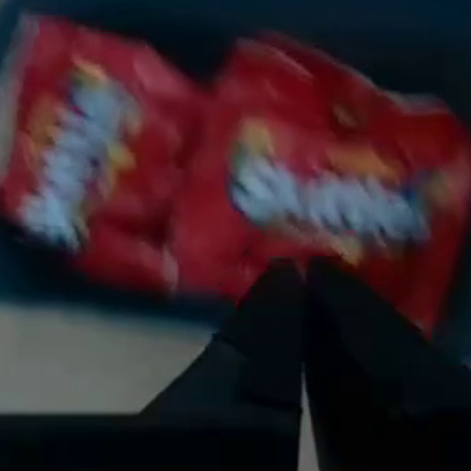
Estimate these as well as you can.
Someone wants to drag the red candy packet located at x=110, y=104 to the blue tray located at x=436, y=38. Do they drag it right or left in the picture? right
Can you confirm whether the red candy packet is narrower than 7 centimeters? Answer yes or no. yes
